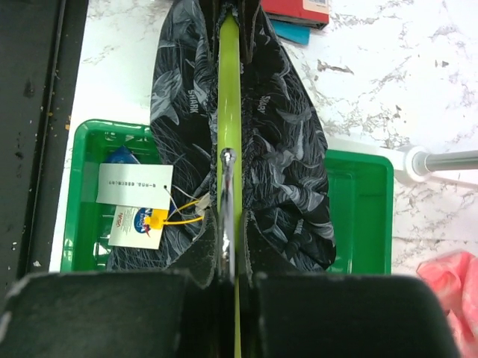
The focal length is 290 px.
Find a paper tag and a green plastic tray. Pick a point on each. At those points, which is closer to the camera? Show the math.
Paper tag: pixel (135, 186), depth ~ 30.9 cm
Green plastic tray: pixel (361, 178), depth ~ 41.3 cm
Compare the depths: 30.9 < 41.3
Answer: paper tag
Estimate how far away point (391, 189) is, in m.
0.374
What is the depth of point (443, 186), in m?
0.481
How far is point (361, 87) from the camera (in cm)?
44.4
